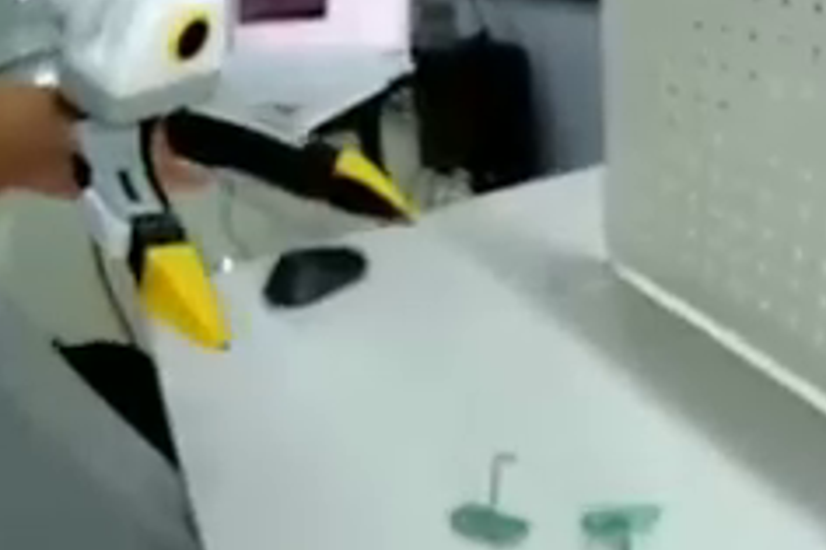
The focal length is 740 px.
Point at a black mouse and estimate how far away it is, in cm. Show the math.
Location: (306, 278)
Edges: (267, 276), (358, 276)
Apparent size = 358 - 267 = 91 px
Real size ≈ 8.3 cm
Depth = focal length × real size / apparent size = 740 × 8.3 / 91 = 67.5 cm
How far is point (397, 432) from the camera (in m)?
0.467
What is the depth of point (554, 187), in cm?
82.8
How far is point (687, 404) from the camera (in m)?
0.475
